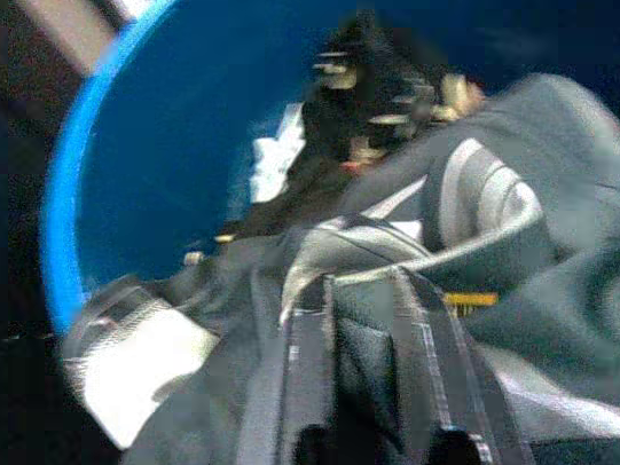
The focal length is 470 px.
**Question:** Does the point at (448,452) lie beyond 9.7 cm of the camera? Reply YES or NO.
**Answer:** NO

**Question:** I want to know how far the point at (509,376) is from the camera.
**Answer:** Approx. 10.0 cm

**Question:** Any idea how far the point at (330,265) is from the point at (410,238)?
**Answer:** Approx. 2.3 cm

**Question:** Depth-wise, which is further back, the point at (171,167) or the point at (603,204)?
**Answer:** The point at (171,167)

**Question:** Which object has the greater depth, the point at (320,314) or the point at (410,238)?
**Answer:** The point at (410,238)

